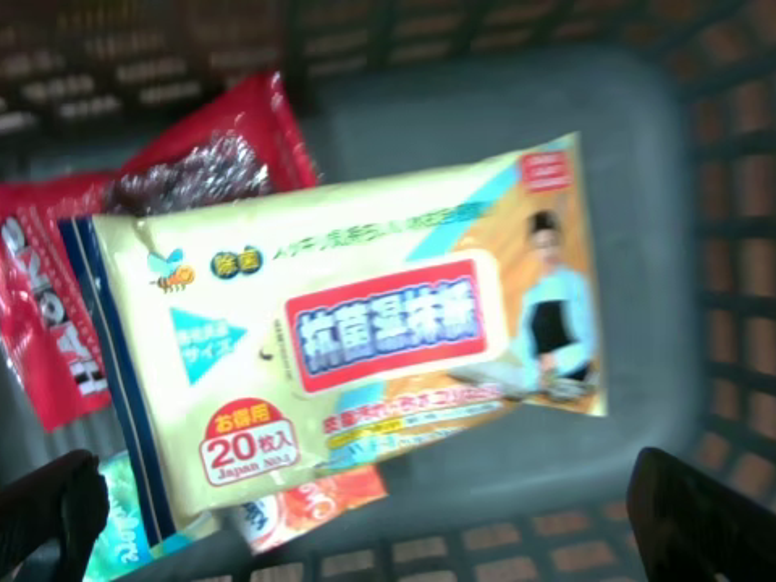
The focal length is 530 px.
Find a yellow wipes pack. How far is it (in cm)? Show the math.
Location: (351, 338)
Endpoints: (110, 381), (587, 245)
Size in the image = √((587 - 110)² + (381 - 245)²) = 496 px
True size ≈ 21.6 cm
Distance = focal length · true size / size in the image = 530 · 21.6 / 496 = 23.1 cm
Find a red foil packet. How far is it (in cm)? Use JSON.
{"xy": [29, 307], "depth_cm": 23.7}
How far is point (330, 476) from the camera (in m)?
0.244
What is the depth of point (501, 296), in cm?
22.9
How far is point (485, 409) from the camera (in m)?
0.237
